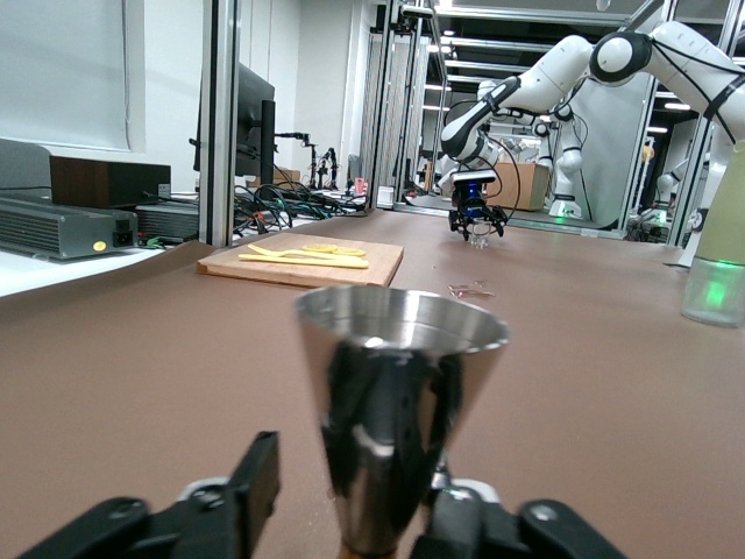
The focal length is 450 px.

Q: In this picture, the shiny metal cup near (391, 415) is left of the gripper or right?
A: Right.
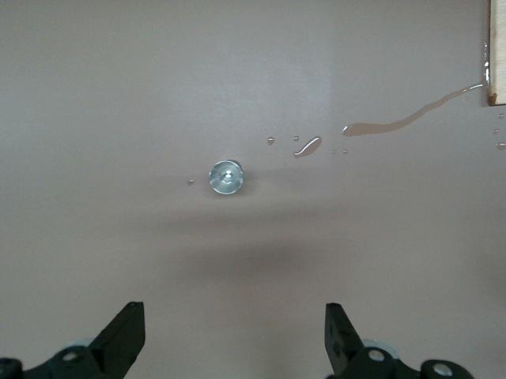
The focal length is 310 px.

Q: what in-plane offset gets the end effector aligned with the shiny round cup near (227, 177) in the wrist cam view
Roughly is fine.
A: Left 41 millimetres, then up 57 millimetres.
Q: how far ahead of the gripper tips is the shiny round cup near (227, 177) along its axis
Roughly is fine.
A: About 388 millimetres.
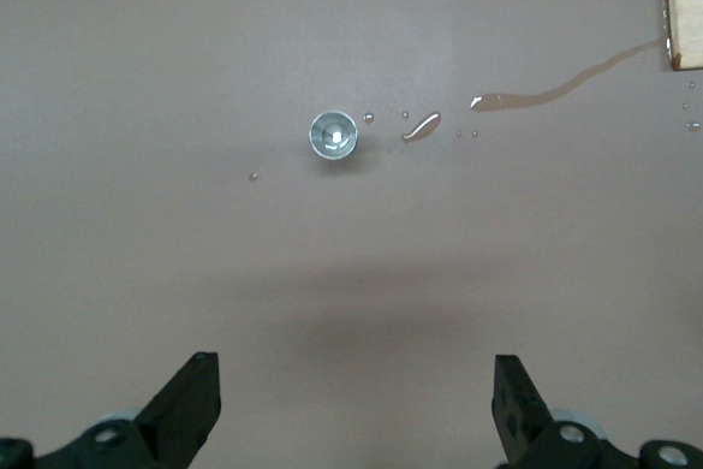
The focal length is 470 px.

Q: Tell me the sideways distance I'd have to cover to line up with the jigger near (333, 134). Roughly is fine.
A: Left 58 millimetres.
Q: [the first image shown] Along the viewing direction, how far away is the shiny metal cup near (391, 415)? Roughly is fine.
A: About 94 millimetres.
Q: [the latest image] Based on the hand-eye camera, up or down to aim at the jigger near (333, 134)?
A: Up.
